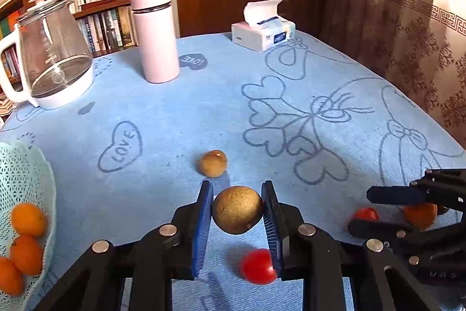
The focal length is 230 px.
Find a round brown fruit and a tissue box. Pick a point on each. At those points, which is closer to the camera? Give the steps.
Round brown fruit: at (236, 213), depth ≈ 10.5 cm
Tissue box: at (265, 29), depth ≈ 43.1 cm
Depths: 10.5 < 43.1
Closer to the camera: round brown fruit
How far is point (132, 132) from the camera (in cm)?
26.5
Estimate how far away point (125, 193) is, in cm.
20.0
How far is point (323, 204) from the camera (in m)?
0.193
